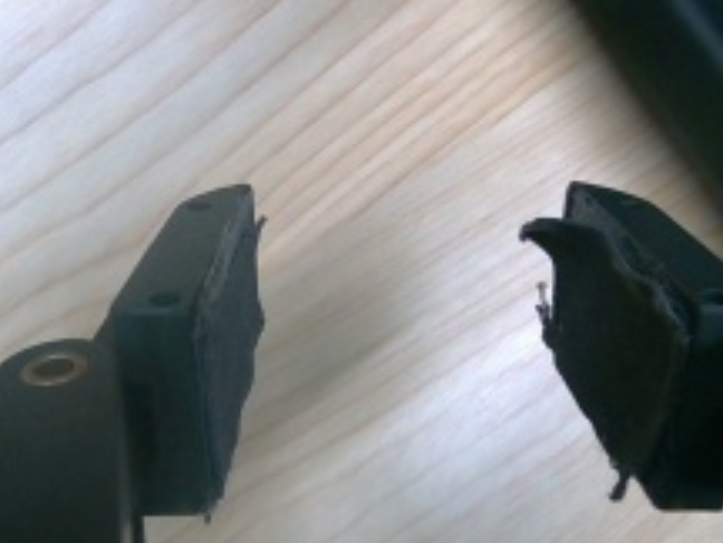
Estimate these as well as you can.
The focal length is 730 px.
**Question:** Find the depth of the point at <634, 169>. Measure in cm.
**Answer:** 15.6 cm

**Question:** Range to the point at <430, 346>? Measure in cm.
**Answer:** 14.7 cm

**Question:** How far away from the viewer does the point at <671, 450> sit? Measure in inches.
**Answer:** 3.3 in

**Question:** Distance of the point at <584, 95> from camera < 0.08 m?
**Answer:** Nope

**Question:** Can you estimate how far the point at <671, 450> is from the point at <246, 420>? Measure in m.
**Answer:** 0.082 m

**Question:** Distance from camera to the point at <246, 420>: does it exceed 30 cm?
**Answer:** Nope

